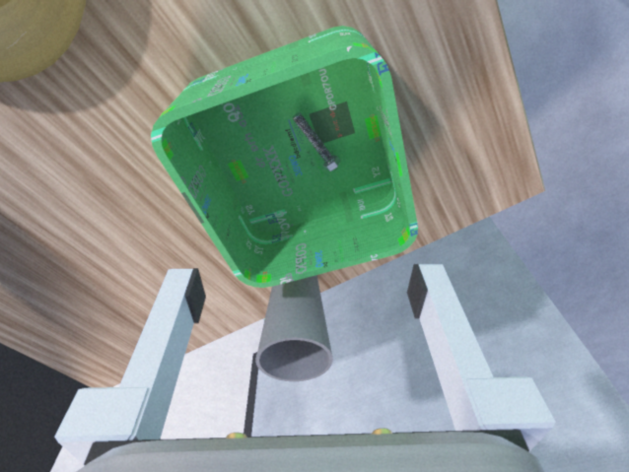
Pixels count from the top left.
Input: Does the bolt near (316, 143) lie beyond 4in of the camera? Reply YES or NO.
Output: YES.
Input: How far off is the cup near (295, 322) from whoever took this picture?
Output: 296mm.
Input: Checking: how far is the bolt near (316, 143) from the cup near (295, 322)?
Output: 147mm.
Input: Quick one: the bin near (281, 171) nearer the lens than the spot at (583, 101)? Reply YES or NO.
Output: YES.
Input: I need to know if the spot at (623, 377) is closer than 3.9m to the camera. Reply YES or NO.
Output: YES.
